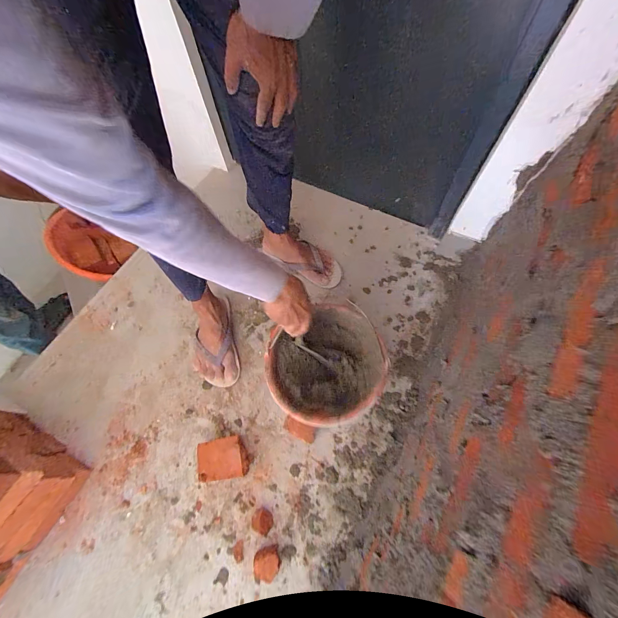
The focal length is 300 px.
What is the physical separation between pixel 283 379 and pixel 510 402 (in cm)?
39.7

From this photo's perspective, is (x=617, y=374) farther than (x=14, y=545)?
No

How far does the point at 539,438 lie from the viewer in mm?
240

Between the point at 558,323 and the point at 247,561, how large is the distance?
2.155 feet

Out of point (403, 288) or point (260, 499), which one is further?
point (403, 288)

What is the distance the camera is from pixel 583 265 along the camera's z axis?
1.035 ft

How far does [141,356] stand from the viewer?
0.77 meters

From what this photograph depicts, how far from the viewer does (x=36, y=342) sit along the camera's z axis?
3.681 feet

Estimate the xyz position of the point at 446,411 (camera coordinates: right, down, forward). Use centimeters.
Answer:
(22.2, 16.5, 48.1)

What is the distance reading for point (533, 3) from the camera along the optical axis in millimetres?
444

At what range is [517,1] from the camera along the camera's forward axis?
0.46m

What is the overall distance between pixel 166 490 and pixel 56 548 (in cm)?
21.5

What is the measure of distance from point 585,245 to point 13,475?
2.873ft

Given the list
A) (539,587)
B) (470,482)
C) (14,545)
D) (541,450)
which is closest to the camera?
(539,587)

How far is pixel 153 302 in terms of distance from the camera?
2.750ft

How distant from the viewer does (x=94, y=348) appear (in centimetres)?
77.4

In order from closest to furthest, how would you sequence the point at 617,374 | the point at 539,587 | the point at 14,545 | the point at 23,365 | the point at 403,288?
the point at 539,587, the point at 617,374, the point at 14,545, the point at 403,288, the point at 23,365

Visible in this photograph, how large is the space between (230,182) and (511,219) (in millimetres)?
871

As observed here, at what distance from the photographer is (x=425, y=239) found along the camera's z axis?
889 millimetres

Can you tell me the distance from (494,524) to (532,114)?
0.62 meters

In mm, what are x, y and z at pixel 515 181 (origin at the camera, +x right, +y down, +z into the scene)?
(419, -260, 605)

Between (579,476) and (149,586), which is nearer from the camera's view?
(579,476)

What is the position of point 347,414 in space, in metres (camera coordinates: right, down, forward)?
(0.071, 0.195, 0.551)
